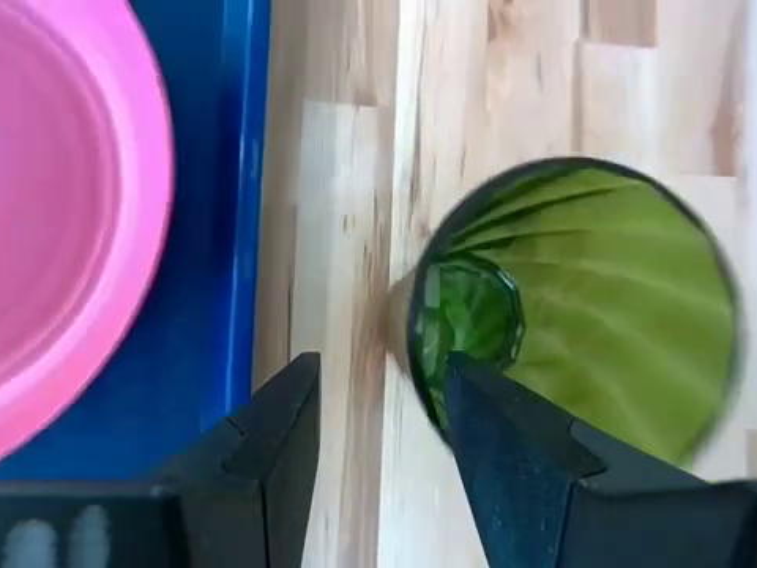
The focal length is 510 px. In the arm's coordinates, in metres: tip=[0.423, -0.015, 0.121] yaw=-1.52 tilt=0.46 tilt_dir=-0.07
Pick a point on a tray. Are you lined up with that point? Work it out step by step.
Tray: pixel (172, 384)
Going straight down, the gripper lands at: (349, 359)
Offset right in the picture ≈ -0.079 m
Offset up in the picture ≈ -0.011 m
Picture right, in the arm's axes = (cos(yaw), sin(yaw)) = (cos(-1.52), sin(-1.52)) = (0.051, -0.999)
Picture up, in the arm's axes = (-sin(yaw), cos(yaw)) = (0.999, 0.051)
Move = offset right × picture right + offset up × picture up = -0.079 × (0.051, -0.999) + (-0.011) × (0.999, 0.051) = (-0.015, 0.078) m
Goal = tip + move = (0.423, -0.015) + (-0.015, 0.078) = (0.408, 0.063) m
Distance to move = √((-0.015)² + 0.078²) = 0.079 m
Lined up (within 0.02 m)? 0.079 ≥ 0.02, so no
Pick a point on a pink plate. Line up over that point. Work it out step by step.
Pink plate: pixel (3, 160)
Going straight down, the gripper lands at: (349, 359)
Offset right in the picture ≈ -0.150 m
Offset up in the picture ≈ 0.086 m
Picture right, in the arm's axes = (cos(yaw), sin(yaw)) = (cos(-1.52), sin(-1.52)) = (0.051, -0.999)
Picture up, in the arm's axes = (-sin(yaw), cos(yaw)) = (0.999, 0.051)
Move = offset right × picture right + offset up × picture up = -0.150 × (0.051, -0.999) + 0.086 × (0.999, 0.051) = (0.078, 0.154) m
Goal = tip + move = (0.423, -0.015) + (0.078, 0.154) = (0.501, 0.139) m
Distance to move = √(0.078² + 0.154²) = 0.173 m
Lined up before moving (within 0.02 m)? 0.173 ≥ 0.02, so no
